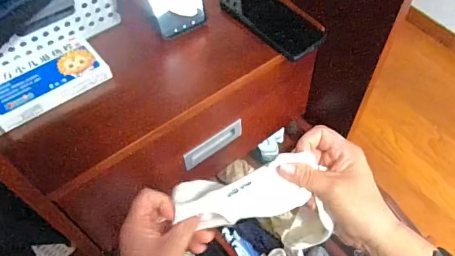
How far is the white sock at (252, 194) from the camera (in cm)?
38.8
